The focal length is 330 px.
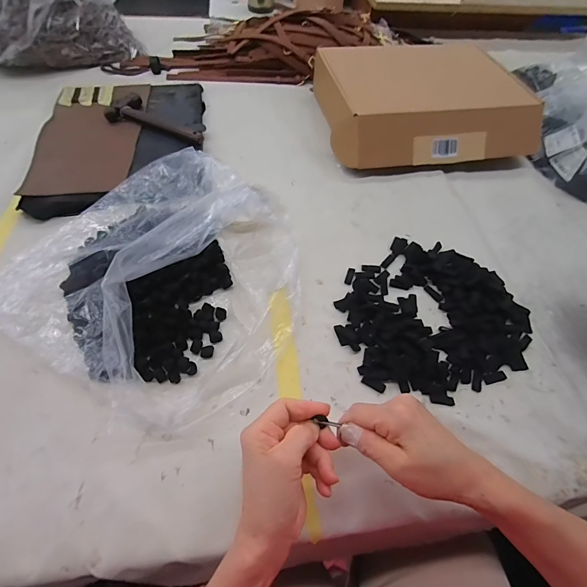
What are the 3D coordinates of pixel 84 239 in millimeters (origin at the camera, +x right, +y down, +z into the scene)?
(-284, -73, 455)

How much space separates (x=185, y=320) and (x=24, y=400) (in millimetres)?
173

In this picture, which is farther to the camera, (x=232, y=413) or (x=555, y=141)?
(x=555, y=141)

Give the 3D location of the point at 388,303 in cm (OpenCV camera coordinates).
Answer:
(12.0, 1.3, 42.6)

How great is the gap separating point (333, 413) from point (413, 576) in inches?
10.82

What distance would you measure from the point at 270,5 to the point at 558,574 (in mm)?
1428

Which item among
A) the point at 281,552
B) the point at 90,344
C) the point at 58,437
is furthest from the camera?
the point at 90,344

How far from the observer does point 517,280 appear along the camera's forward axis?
473 mm

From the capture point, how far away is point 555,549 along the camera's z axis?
23.8 centimetres

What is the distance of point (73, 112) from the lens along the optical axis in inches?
24.74

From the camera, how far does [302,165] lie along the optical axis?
600 millimetres

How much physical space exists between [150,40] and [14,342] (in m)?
0.878

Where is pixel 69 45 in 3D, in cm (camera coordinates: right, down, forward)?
(-47.9, -53.2, 71.6)

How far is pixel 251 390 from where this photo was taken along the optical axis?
0.358 meters

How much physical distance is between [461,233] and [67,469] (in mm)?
568

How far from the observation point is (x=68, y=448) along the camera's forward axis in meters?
0.316

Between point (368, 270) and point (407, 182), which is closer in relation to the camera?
point (368, 270)

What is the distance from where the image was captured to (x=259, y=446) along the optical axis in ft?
0.822

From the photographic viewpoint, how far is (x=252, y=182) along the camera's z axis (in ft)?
1.896

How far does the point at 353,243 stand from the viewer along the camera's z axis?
0.494 meters

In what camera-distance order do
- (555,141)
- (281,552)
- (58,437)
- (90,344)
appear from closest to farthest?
(281,552)
(58,437)
(90,344)
(555,141)

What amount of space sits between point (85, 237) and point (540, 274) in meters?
0.655

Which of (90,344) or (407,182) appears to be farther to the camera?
(407,182)
